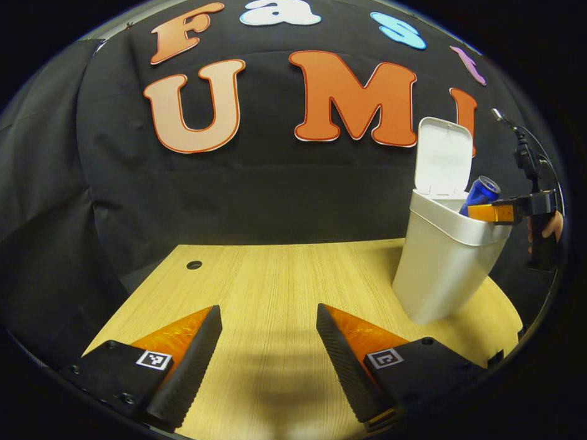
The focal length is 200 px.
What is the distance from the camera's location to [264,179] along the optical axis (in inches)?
21.17

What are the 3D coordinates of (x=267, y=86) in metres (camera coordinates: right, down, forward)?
(-0.051, -0.386, 0.401)

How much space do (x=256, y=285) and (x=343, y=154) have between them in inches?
18.20

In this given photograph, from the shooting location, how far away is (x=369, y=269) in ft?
1.812

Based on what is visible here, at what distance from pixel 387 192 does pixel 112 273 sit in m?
0.966

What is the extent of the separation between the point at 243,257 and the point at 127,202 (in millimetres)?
439

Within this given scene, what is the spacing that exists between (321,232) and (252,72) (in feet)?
1.891

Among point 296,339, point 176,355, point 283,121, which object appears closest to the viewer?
point 176,355

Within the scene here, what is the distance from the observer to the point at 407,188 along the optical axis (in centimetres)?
56.8

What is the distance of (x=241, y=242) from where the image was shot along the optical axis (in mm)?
647

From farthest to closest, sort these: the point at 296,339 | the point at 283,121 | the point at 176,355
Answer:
the point at 283,121
the point at 296,339
the point at 176,355

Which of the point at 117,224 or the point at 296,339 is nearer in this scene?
the point at 296,339

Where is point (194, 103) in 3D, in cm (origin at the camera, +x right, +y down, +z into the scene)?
(-24.8, -35.7, 39.9)

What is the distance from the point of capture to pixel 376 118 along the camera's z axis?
45.1 cm

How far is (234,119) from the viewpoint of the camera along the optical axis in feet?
1.437

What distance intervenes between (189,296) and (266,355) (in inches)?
10.51

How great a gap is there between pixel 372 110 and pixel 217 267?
680 millimetres

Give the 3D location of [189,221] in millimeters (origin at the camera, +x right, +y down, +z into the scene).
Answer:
(-339, 5, 590)

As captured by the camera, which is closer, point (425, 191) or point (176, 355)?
point (176, 355)

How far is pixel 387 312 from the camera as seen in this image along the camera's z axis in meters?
0.394

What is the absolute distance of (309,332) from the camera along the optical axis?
0.356 metres

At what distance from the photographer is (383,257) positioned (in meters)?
0.603

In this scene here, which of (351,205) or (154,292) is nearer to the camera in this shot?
(154,292)
